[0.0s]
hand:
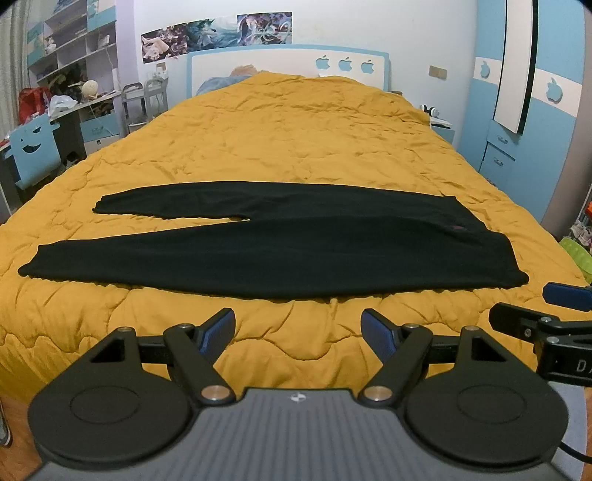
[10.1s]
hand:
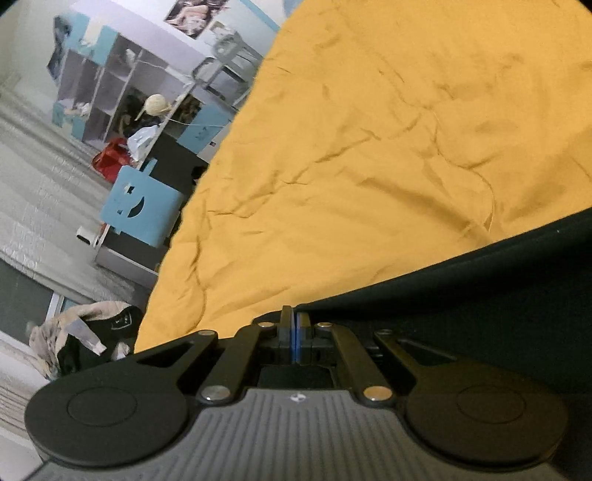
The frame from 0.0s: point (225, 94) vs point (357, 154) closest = point (357, 154)
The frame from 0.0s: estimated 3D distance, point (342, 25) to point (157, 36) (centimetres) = 146.5
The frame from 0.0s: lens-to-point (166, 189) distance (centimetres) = 59.8
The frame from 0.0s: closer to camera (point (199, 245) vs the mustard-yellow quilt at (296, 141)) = point (199, 245)
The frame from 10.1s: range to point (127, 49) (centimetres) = 117.6
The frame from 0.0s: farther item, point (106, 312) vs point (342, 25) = point (342, 25)
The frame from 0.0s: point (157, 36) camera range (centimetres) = 151.1
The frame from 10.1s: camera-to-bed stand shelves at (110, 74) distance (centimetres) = 133.6
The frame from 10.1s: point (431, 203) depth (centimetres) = 20.3
